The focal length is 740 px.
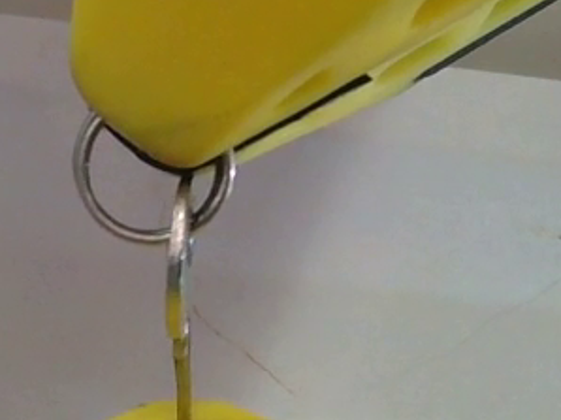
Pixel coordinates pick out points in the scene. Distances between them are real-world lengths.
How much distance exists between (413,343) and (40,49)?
38.6 cm

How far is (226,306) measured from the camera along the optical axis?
34.6 centimetres

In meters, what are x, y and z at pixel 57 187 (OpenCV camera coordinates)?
(-0.129, -0.013, 0.416)

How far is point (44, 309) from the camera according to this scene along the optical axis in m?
0.338

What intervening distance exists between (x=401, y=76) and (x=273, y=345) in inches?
10.04

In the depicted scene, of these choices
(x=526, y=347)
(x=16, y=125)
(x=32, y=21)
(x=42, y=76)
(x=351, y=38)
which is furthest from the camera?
(x=32, y=21)

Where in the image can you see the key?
(179, 366)

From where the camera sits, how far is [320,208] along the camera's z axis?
1.344ft

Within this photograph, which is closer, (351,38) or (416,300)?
(351,38)

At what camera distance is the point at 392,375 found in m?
0.317

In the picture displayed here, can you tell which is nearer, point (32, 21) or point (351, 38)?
point (351, 38)

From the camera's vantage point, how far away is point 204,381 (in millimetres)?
310

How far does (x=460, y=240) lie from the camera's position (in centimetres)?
39.1

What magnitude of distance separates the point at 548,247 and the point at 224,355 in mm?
174

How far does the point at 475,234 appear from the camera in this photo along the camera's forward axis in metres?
0.394

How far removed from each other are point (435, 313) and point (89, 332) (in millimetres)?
156

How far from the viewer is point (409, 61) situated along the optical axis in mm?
80

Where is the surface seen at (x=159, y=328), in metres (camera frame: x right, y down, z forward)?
(-0.055, 0.053, 0.331)
